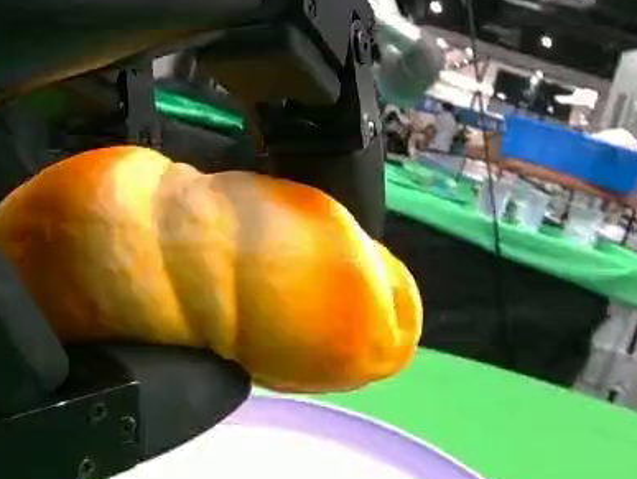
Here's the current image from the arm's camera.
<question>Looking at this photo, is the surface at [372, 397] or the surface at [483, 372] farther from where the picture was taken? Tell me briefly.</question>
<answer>The surface at [483, 372] lies farther out.</answer>
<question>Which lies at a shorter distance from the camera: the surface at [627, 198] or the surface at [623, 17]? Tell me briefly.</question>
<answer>The nearer one is the surface at [627, 198].</answer>
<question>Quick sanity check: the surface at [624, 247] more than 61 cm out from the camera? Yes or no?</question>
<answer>yes</answer>
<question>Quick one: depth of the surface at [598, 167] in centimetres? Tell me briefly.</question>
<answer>Somewhere near 102.5 cm.</answer>
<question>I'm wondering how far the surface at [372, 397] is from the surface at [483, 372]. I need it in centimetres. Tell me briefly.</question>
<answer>Somewhere around 15.9 cm.</answer>
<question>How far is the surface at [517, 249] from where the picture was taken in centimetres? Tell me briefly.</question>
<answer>The surface at [517, 249] sits about 95.9 cm away.</answer>
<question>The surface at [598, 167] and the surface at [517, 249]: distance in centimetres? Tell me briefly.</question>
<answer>Somewhere around 20.5 cm.</answer>
